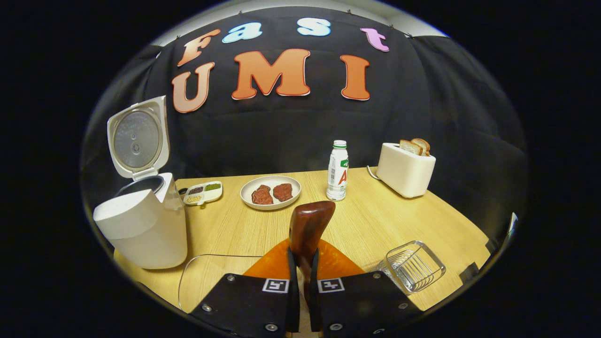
Pixel (408, 129) sits deeper in the scene than the divided condiment dish at (203, 193), by 23.4 cm.
Measured from the camera, the closer of the small bottle at (338, 170) and pixel (245, 109) is the small bottle at (338, 170).
The 3D distance between pixel (408, 129) and the wooden table at (375, 220) comes to 74.7 cm.
Comparing how far the dark wooden spoon at (308, 228) and pixel (241, 87) are from the camera, the nearer is the dark wooden spoon at (308, 228).
Of the wooden table at (375, 220) and pixel (351, 95), the more remote from the camera is pixel (351, 95).
The scene depth at pixel (251, 203) is 39.9 cm.
Of pixel (261, 95) and pixel (269, 189), the one with the larger depth is pixel (261, 95).
